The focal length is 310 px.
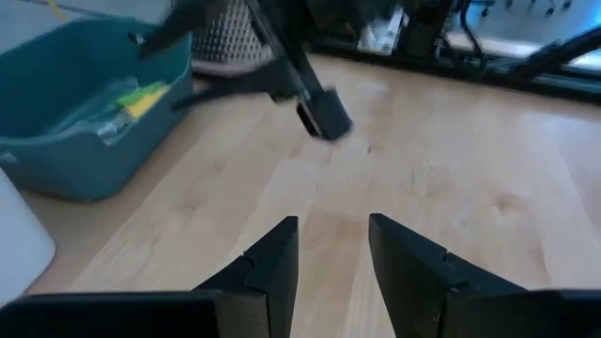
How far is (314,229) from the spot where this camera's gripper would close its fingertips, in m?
0.14

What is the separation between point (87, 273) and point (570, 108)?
553 millimetres

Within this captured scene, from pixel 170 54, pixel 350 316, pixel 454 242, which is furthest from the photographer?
pixel 170 54

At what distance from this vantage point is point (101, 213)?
25.5 cm

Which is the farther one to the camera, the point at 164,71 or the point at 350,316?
the point at 164,71

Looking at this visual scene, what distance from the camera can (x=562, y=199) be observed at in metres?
0.28

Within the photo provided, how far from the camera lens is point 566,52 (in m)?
0.37

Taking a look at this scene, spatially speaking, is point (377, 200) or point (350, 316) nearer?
point (350, 316)

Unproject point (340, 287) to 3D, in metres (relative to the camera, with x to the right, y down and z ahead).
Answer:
(0.027, 0.083, 0.217)

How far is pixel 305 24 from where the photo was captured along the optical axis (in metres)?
0.19

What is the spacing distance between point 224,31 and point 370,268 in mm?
323

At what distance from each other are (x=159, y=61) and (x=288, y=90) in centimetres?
25.0

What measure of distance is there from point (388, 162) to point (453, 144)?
8.4cm

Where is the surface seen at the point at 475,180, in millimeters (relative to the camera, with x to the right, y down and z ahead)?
(169, 8, 295)

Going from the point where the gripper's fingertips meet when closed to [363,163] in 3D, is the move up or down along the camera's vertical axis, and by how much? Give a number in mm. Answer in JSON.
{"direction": "up", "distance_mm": 27}

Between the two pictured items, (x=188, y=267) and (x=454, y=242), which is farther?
(x=454, y=242)

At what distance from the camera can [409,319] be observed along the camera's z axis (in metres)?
0.07

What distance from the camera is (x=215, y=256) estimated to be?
0.23m

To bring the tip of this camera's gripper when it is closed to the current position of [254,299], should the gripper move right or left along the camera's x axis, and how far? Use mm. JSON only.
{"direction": "left", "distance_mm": 18}

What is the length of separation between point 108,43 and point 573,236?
514mm

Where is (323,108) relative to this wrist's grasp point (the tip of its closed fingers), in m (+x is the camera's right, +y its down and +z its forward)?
(0.003, -0.059, 0.081)

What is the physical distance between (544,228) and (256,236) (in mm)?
244

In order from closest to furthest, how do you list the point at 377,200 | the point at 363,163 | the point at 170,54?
1. the point at 377,200
2. the point at 363,163
3. the point at 170,54

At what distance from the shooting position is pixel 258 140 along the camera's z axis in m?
0.33

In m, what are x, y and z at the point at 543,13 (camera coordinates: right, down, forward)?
(2.466, -1.626, 3.084)

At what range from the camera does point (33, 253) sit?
20.4 centimetres

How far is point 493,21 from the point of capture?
296.4cm
